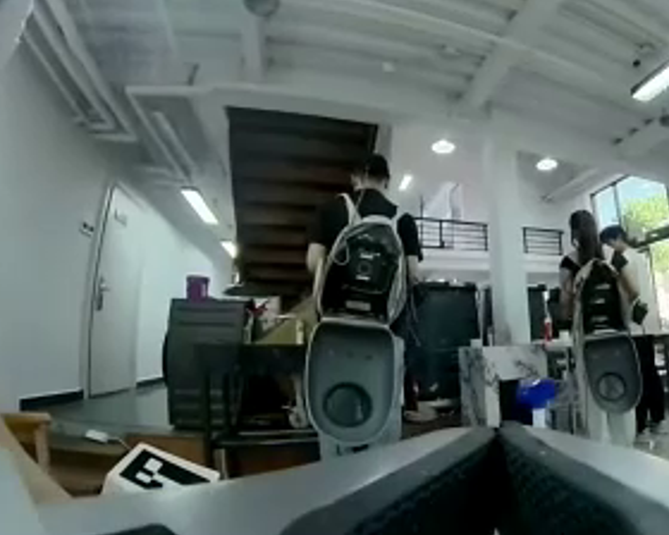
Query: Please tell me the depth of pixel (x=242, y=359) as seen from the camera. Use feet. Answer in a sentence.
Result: The distance from the camera to pixel (x=242, y=359) is 6.3 feet.
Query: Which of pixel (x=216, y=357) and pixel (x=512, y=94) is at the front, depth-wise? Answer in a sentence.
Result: Of pixel (x=216, y=357) and pixel (x=512, y=94), the lower depth value goes to pixel (x=216, y=357).
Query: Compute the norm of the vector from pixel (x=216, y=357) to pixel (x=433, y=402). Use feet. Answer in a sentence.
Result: The distance separating pixel (x=216, y=357) and pixel (x=433, y=402) is roughly 5.0 feet.
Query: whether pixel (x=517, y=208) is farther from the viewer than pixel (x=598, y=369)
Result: Yep
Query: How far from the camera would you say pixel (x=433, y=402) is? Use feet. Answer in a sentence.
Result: Relative to the camera, pixel (x=433, y=402) sits at a depth of 8.4 feet.
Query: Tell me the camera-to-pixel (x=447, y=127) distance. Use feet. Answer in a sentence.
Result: In camera coordinates, pixel (x=447, y=127) has a depth of 9.2 feet.
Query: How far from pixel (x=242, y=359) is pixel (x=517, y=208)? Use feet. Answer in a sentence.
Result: The actual distance between pixel (x=517, y=208) and pixel (x=242, y=359) is close to 7.4 feet.
